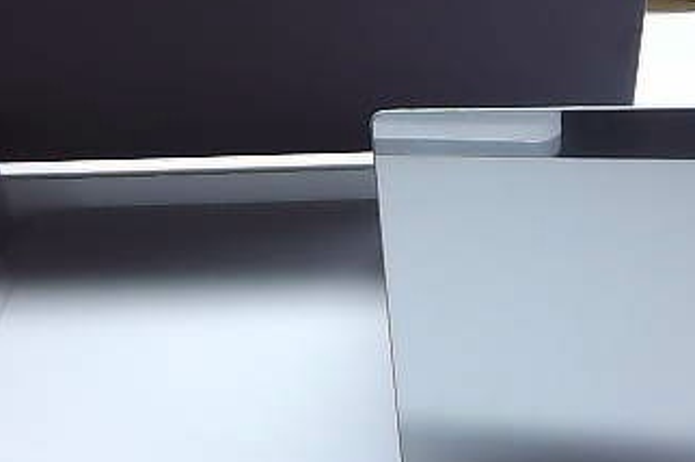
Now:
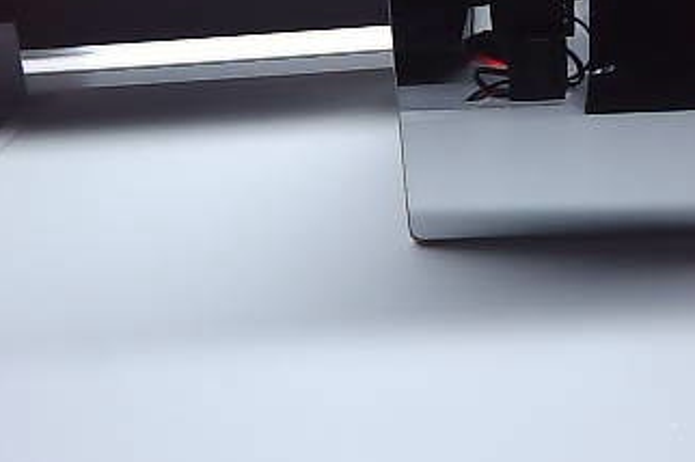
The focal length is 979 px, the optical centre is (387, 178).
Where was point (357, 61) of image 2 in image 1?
[347, 183]
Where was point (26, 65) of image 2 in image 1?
[10, 172]
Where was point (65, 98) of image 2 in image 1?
[56, 224]
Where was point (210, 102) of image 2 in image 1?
[202, 244]
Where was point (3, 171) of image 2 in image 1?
out of view
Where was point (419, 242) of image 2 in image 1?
out of view
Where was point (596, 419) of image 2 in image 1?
out of view
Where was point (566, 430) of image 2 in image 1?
out of view
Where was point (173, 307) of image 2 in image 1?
out of view
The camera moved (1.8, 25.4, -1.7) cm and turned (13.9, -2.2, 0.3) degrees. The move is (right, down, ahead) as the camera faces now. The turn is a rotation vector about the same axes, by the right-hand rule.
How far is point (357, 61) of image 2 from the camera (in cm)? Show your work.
Same point in image 1: (347, 183)
Lens distortion: small
With the camera's turn undone = (347, 183) rotated by (-13.9, 2.2, -0.3) degrees = (385, 426)
Parallax in y = 426 - 61 = 365 px
Pixels from centre = 426 - 178 = 248 px
Depth = (focal length * move down - pixels from centre * move ahead) / parallax = (979 * 25.4 - 248 * (-1.7)) / 365 = (24866.6 - (-421.6)) / 365 = 25288.2 / 365 = 69.3 cm
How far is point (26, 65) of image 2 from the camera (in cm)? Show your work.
Same point in image 1: (10, 172)
Lens distortion: small
With the camera's turn undone = (10, 172) rotated by (-13.9, 2.2, -0.3) degrees = (43, 414)
Parallax in y = 414 - 65 = 349 px
Pixels from centre = 414 - 178 = 236 px
Depth = (focal length * move down - pixels from centre * move ahead) / parallax = (979 * 25.4 - 236 * (-1.7)) / 349 = (24866.6 - (-401.2)) / 349 = 25267.8 / 349 = 72.4 cm
